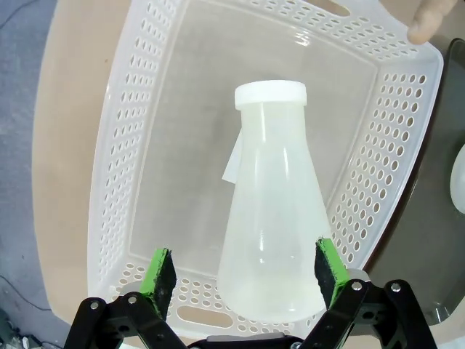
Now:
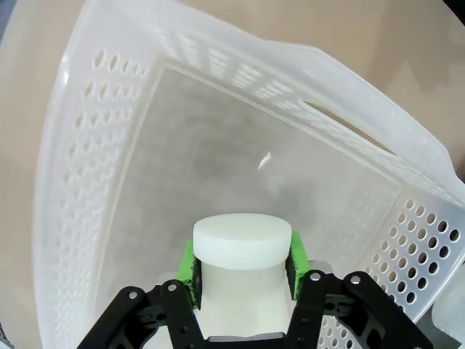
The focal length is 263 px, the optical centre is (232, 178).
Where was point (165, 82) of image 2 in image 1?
[188, 13]
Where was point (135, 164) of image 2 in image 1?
[173, 72]
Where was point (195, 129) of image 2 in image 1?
[214, 40]
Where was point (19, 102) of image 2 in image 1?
[72, 50]
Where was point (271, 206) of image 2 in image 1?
hidden
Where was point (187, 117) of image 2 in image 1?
[207, 33]
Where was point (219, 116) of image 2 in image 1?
[228, 29]
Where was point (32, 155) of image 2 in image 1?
[85, 87]
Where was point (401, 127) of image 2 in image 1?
out of view
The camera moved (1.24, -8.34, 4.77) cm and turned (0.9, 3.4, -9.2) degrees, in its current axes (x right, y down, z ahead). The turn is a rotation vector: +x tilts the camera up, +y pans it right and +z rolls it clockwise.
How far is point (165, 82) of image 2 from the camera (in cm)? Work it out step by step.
In image 1: (188, 13)
Lens distortion: too large to triangulate
Depth: about 13.8 cm
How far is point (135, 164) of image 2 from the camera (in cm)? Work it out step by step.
In image 1: (173, 72)
Lens distortion: too large to triangulate
Depth: about 15.2 cm
